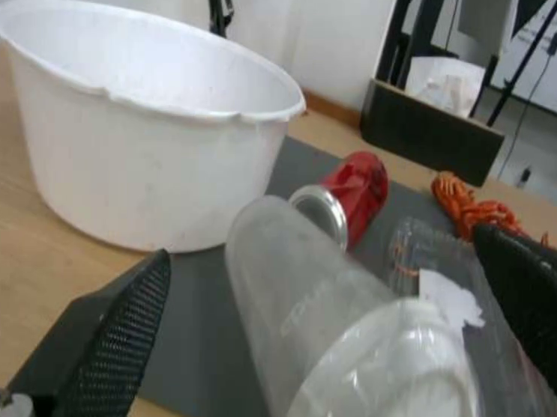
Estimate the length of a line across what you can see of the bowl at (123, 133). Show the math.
True size ≈ 20.7 cm
Endpoints: (89, 235), (162, 17)
Size in pixels = √((162 - 89)² + (235 - 17)²) = 230 px
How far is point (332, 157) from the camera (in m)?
0.527
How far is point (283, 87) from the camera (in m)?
0.344
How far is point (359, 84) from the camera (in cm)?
69.1
